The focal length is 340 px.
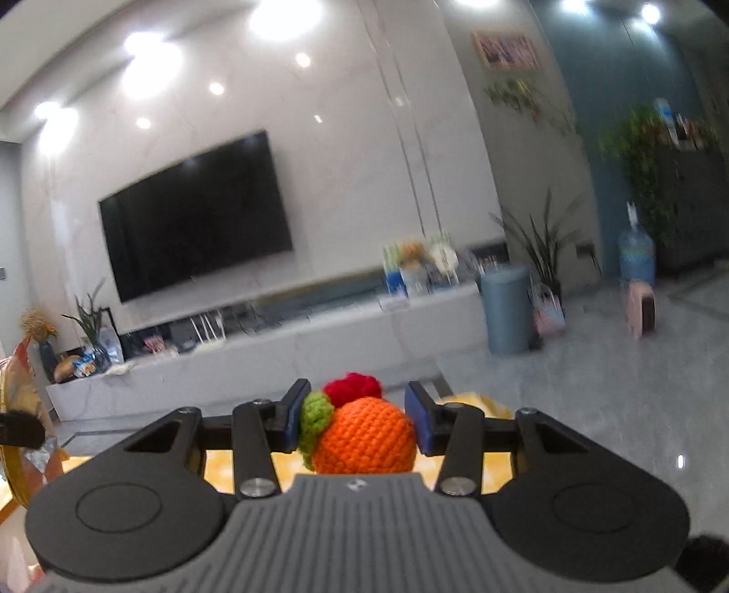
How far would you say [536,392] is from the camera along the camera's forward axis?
1140 millimetres

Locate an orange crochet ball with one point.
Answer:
(365, 440)

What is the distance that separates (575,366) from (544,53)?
197.9 cm

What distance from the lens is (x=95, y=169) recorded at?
1568 mm

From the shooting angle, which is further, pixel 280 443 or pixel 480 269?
pixel 480 269

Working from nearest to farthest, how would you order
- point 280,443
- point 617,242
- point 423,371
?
point 280,443 → point 423,371 → point 617,242

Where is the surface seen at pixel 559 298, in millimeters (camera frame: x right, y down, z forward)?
(1051, -46, 1582)

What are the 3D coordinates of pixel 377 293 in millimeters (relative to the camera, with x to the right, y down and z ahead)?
(81, -74, 1839)

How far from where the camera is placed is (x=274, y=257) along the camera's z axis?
1764 mm

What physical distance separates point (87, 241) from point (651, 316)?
127.76 inches

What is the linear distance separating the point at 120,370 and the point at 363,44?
7.842ft

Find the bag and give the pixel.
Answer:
(21, 379)

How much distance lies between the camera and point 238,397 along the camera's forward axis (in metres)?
1.670

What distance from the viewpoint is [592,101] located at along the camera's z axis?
159.0 centimetres

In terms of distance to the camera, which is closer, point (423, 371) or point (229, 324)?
point (423, 371)

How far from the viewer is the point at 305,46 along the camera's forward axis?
1501 millimetres

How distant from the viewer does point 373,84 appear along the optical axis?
1576 millimetres

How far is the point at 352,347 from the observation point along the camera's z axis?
1.642 m

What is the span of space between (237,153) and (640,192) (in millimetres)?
2510
